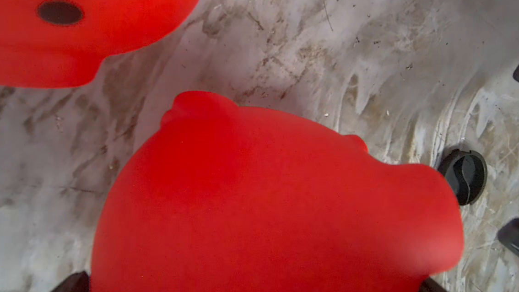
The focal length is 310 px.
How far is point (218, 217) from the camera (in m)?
0.076
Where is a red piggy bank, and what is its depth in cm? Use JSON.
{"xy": [269, 244], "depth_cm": 7.4}
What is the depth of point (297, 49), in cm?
15.9
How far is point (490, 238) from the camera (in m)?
0.218
